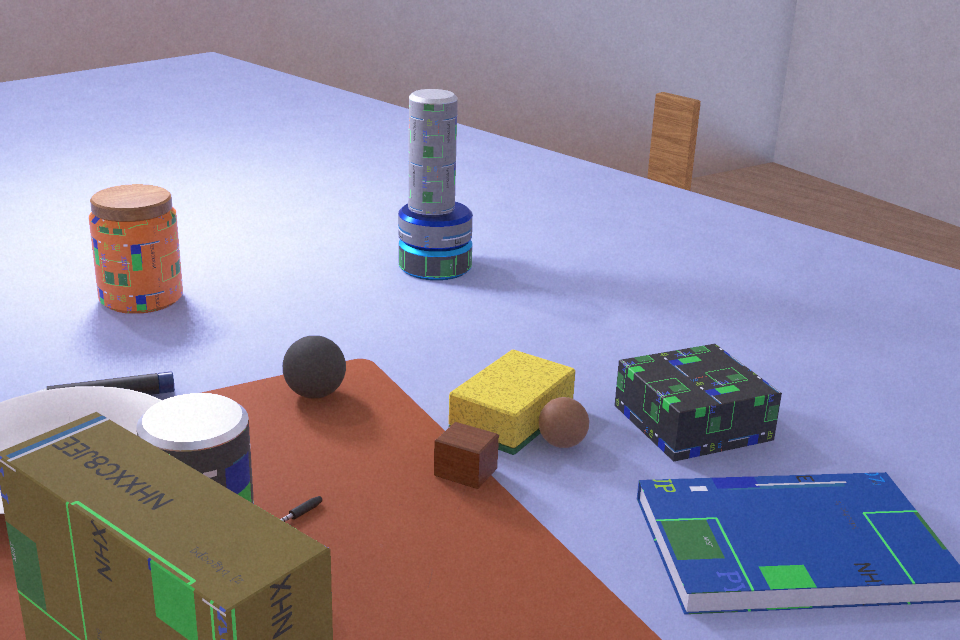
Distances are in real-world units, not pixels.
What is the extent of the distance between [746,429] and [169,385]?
1.670ft

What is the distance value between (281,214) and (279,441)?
0.57 meters

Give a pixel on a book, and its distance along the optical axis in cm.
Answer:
(795, 543), 80.9 cm

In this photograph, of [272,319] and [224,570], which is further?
[272,319]

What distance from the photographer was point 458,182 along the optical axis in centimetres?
160.1

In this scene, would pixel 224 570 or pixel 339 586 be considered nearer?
pixel 224 570

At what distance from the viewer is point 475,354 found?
1.11 m

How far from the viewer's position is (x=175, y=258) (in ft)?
3.84

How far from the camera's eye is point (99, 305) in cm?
118.3

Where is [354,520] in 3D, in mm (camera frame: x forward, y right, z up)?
(847, -95, -151)

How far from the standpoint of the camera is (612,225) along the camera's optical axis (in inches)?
57.46

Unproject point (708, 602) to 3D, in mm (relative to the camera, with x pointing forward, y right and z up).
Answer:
(762, 155, -192)

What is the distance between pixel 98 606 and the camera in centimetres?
52.6

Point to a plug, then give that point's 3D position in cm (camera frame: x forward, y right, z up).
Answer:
(303, 508), at (84.8, -13.3, -14.2)

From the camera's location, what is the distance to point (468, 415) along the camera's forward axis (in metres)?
0.95

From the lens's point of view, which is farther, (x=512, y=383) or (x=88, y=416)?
(x=512, y=383)

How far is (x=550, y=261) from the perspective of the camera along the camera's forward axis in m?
1.34

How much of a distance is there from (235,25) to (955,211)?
2.71 meters

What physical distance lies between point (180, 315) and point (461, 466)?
42.4cm
